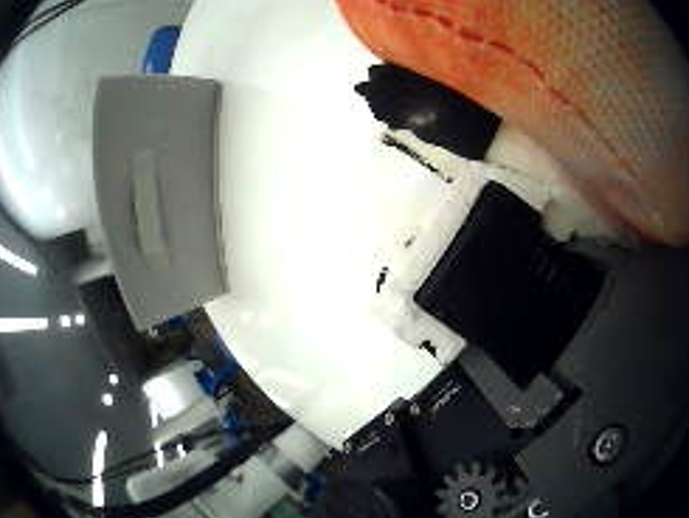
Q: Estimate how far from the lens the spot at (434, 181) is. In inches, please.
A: About 3.8 inches.
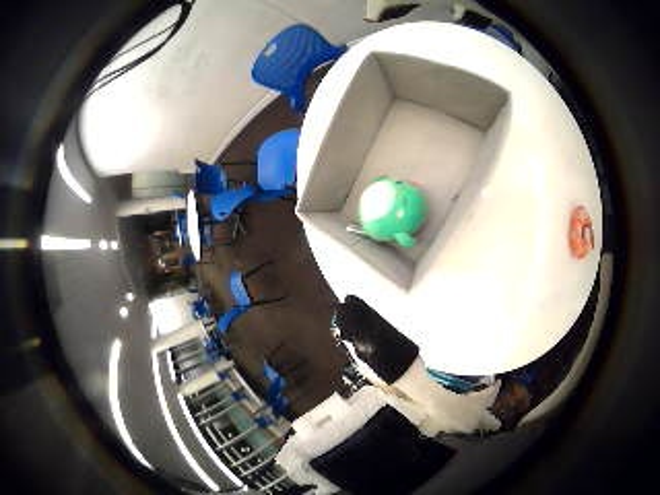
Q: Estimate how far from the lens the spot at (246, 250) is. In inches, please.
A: About 91.6 inches.
